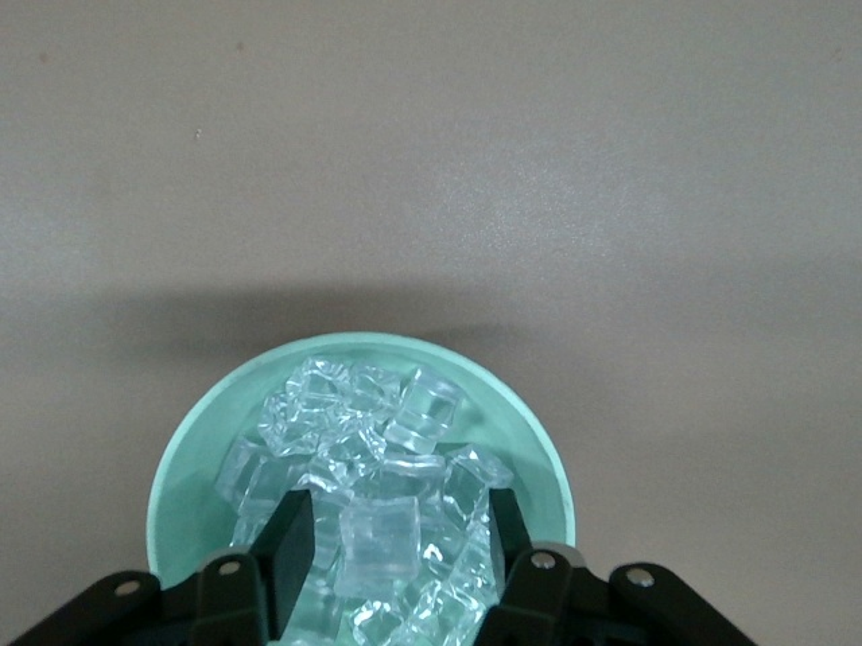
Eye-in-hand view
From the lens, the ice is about 194 mm away.
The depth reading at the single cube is 194 mm.
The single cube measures 29 mm across.
